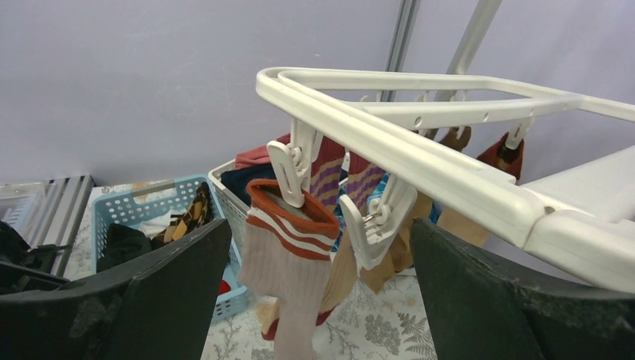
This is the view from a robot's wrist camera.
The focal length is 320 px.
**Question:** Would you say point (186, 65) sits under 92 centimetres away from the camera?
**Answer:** Yep

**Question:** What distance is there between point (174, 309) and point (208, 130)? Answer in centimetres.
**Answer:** Around 72.3 centimetres

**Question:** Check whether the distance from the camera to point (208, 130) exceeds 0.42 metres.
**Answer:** Yep

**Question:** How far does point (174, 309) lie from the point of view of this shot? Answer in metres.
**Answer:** Around 0.094 metres

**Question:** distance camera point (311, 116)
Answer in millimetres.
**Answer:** Around 172 millimetres

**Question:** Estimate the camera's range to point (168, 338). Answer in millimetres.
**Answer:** Around 90 millimetres

